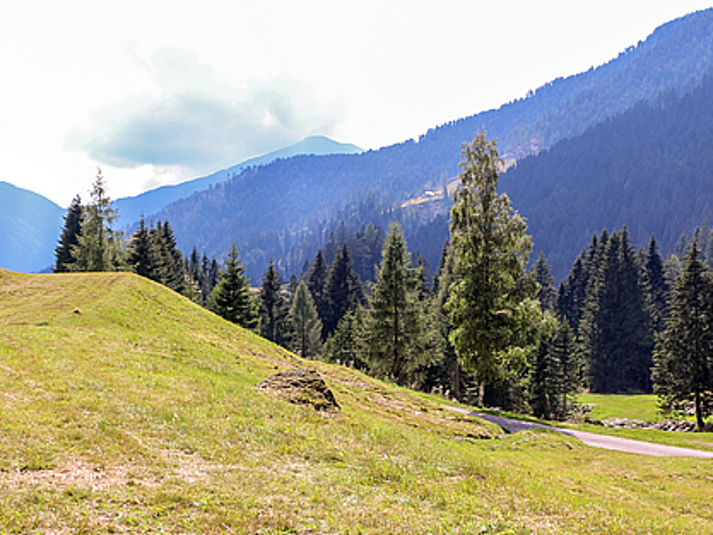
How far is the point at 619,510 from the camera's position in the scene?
36.4ft

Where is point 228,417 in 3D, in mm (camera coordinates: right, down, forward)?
(-3565, 4184, 15989)

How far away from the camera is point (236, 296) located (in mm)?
66504

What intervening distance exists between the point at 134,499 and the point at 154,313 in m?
26.6

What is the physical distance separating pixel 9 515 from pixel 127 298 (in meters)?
29.4

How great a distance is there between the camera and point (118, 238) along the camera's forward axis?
74063 mm

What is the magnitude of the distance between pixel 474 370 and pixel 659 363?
44.9 metres

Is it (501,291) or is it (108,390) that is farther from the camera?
(501,291)

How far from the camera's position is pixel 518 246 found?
134 ft

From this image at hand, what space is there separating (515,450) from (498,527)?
1229 centimetres

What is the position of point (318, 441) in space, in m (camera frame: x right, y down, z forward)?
(-1.02, 4.51, 15.00)

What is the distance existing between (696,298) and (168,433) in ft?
229

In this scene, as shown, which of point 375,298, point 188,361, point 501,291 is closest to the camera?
point 188,361

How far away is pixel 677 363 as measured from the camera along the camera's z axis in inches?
2694

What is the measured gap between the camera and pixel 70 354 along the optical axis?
70.1ft

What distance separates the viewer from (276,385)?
69.8ft

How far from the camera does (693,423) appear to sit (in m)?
67.1

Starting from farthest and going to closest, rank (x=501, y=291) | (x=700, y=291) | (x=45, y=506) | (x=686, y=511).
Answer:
1. (x=700, y=291)
2. (x=501, y=291)
3. (x=686, y=511)
4. (x=45, y=506)

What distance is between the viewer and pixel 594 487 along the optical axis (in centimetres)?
1389

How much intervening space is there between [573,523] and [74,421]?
10583mm

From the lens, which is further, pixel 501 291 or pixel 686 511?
pixel 501 291

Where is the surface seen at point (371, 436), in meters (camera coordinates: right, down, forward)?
(0.36, 4.88, 16.85)

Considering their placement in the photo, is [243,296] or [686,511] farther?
[243,296]
